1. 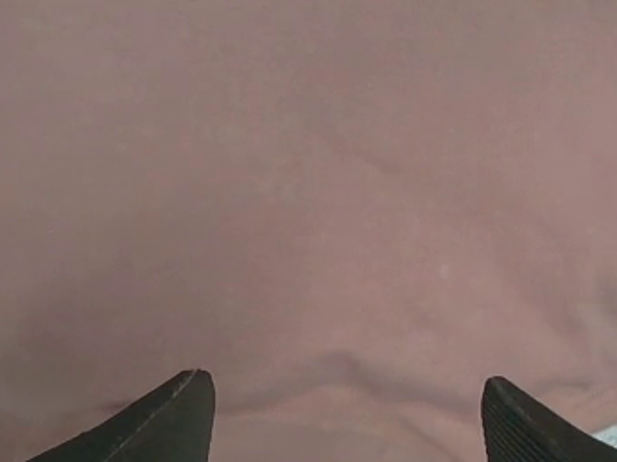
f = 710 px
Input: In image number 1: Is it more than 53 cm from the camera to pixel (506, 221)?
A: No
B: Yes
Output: A
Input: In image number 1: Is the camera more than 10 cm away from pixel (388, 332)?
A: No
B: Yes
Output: B
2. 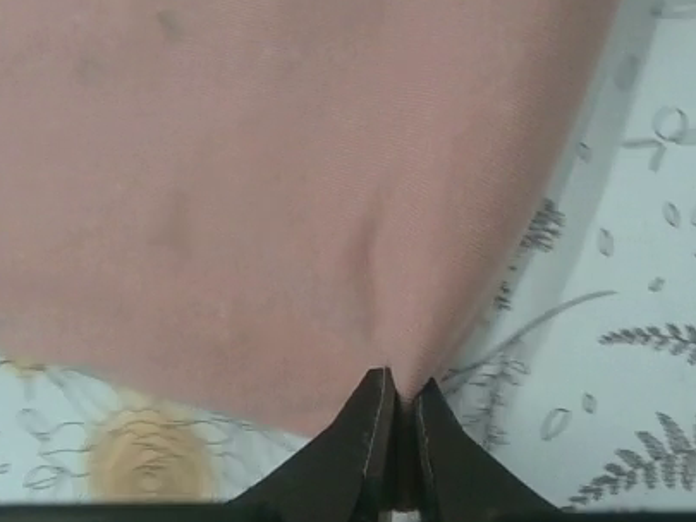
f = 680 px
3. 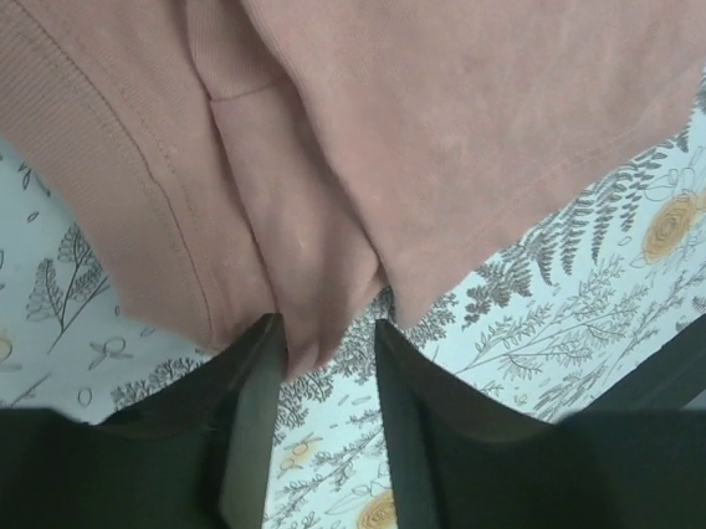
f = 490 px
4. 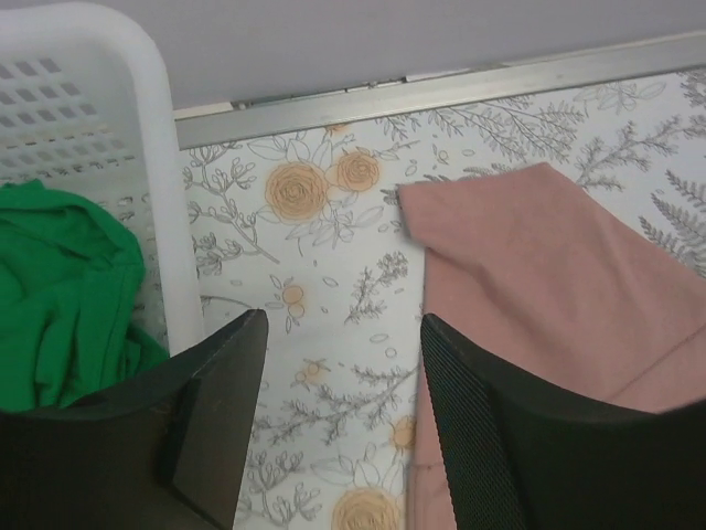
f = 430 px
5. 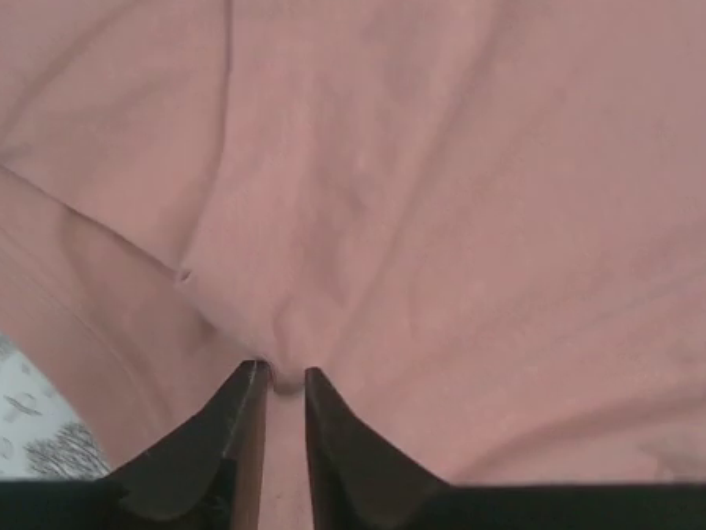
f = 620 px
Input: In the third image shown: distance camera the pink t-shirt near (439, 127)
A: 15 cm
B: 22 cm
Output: A
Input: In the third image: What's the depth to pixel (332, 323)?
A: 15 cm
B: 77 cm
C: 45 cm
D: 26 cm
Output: A
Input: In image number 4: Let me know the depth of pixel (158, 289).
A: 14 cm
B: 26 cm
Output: B
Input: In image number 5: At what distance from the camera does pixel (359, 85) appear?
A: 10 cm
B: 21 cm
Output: B
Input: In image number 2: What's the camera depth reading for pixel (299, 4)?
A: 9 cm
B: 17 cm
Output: B
